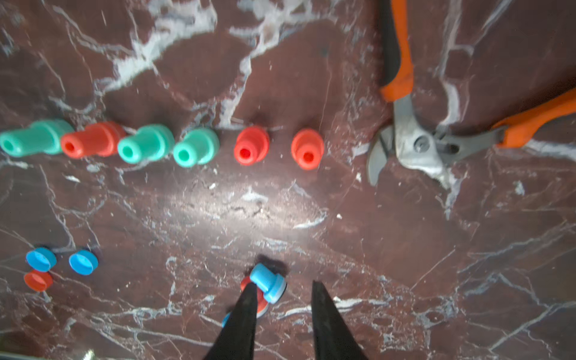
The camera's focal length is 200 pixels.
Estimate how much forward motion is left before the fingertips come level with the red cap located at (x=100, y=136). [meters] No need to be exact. approximately 0.09 m
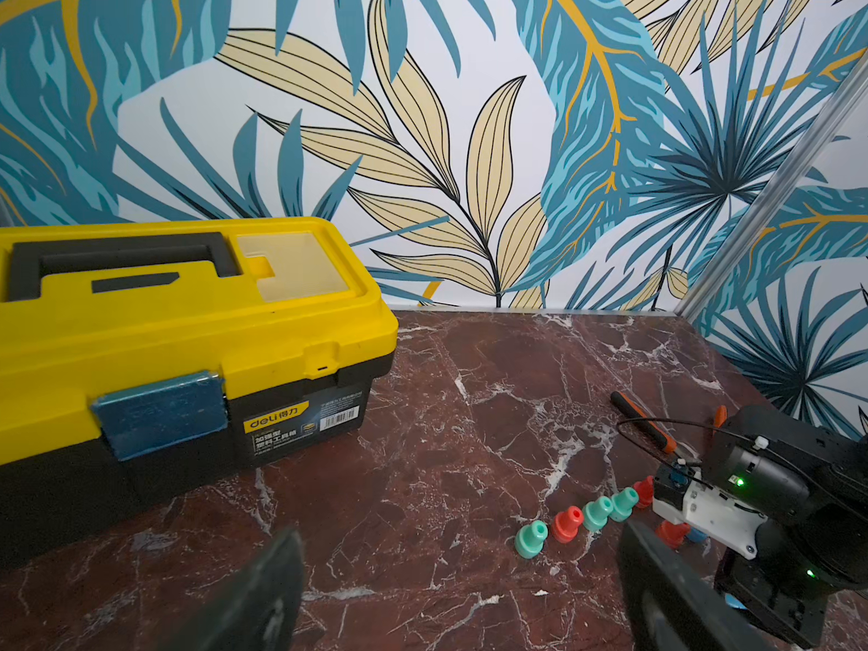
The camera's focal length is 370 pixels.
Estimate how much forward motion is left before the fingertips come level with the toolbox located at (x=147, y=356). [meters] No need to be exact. approximately 0.14 m
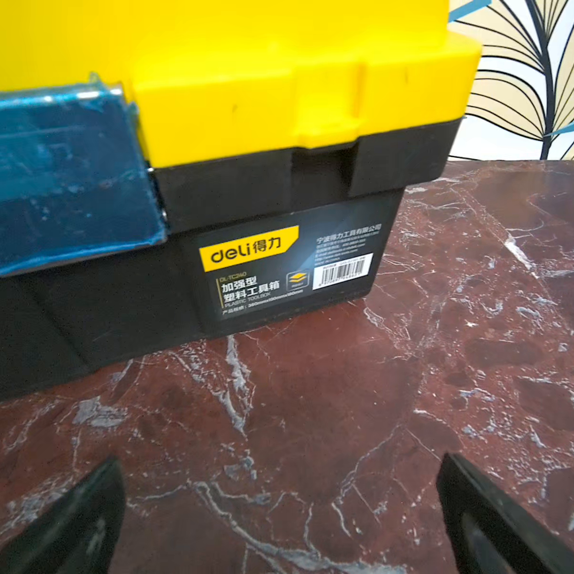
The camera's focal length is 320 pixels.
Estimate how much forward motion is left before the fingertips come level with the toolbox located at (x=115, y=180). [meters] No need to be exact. approximately 0.05 m
